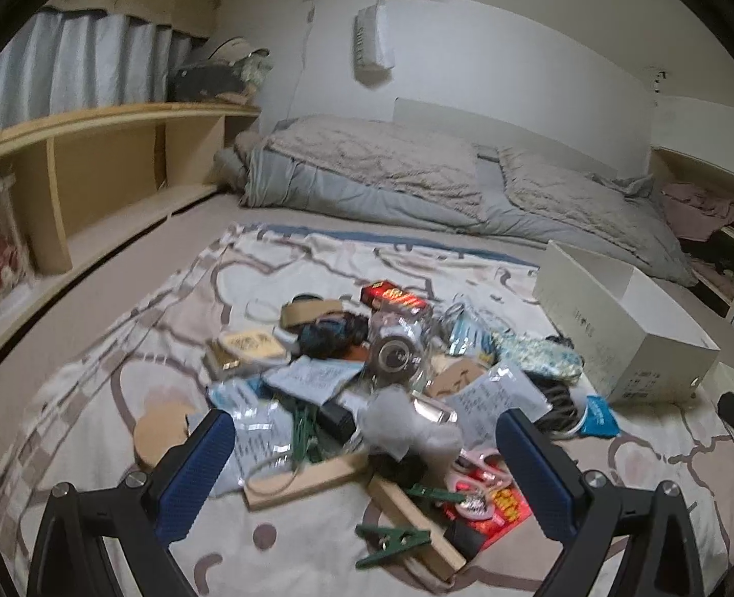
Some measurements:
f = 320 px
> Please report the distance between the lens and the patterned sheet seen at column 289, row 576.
13.3 cm
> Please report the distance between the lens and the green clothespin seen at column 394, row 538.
15.6 cm
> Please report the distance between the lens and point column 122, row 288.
39.4 cm
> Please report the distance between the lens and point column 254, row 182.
78.9 cm
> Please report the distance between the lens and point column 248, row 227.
58.6 cm
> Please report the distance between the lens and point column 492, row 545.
16.3 cm
